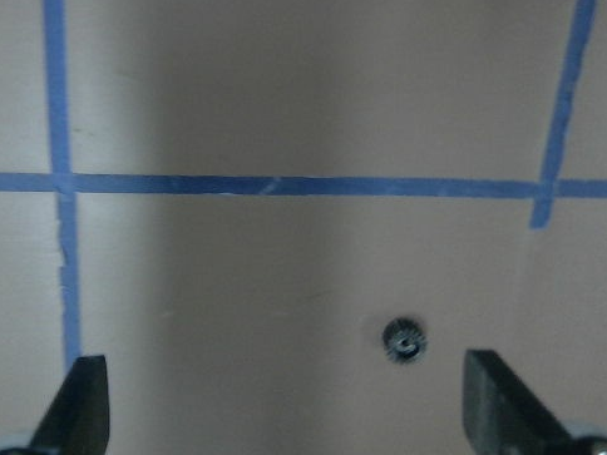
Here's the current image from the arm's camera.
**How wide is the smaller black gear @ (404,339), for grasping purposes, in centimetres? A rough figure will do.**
around 2 centimetres

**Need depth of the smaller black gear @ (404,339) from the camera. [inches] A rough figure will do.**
around 13 inches

